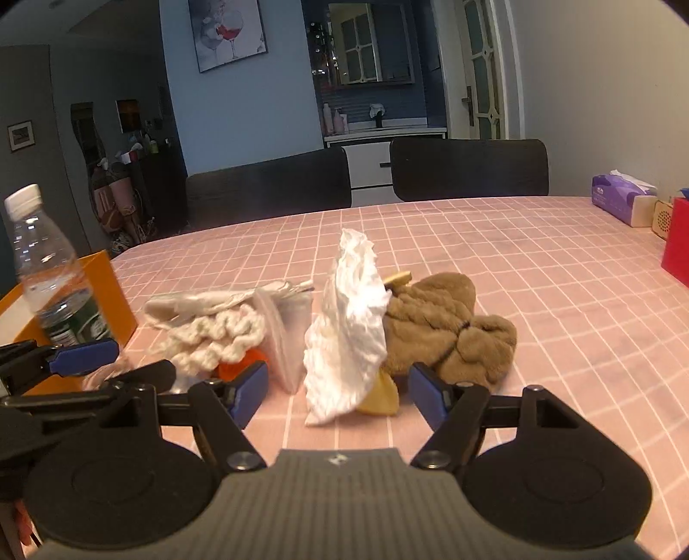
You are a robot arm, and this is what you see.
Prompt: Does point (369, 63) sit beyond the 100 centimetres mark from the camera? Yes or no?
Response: yes

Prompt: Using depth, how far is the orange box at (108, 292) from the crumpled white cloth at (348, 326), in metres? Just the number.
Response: 0.334

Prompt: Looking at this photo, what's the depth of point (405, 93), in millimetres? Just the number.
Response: 2102

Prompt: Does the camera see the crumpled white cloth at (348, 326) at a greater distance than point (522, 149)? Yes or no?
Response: no

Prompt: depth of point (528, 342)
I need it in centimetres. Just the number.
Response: 26.8

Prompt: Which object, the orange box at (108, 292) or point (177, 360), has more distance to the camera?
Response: orange box at (108, 292)

